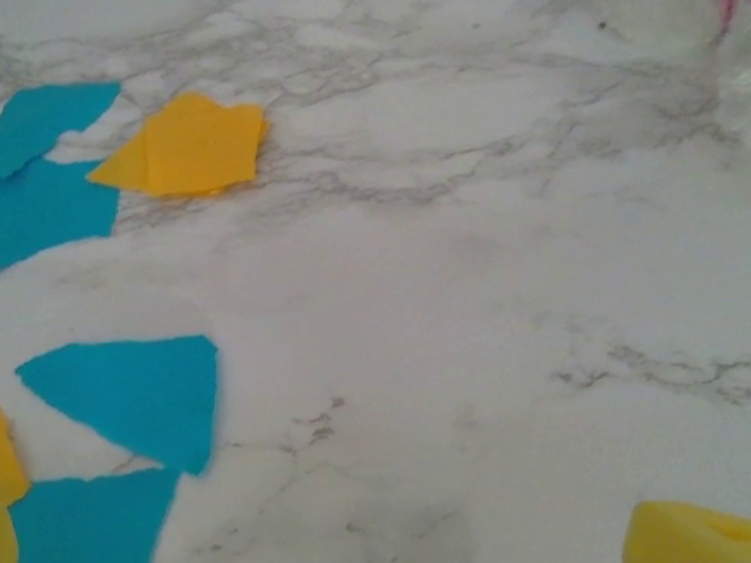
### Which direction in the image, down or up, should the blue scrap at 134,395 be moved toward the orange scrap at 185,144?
up

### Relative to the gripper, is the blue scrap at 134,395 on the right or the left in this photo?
left

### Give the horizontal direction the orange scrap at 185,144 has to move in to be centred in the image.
right

